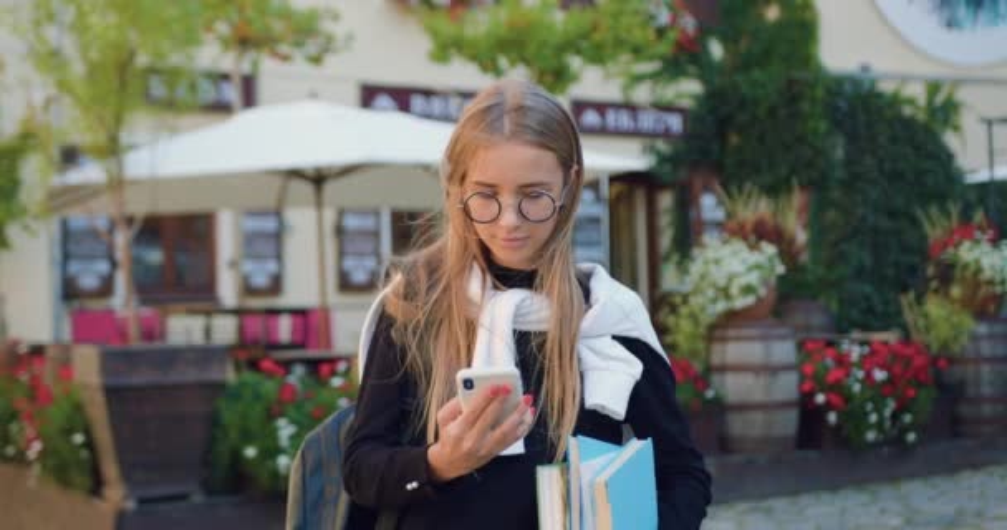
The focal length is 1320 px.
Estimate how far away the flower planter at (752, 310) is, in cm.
703.5
